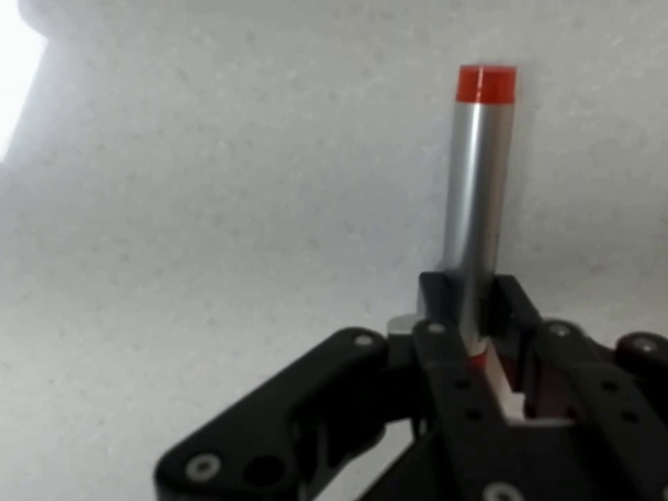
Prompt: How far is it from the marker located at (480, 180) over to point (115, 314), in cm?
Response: 13.4 cm

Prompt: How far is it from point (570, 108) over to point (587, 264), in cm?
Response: 5.3 cm

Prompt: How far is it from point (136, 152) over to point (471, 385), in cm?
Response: 12.5 cm

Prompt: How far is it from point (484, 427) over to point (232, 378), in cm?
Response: 13.0 cm

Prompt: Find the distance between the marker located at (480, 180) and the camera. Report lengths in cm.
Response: 14.8 cm

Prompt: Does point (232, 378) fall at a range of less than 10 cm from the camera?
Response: No

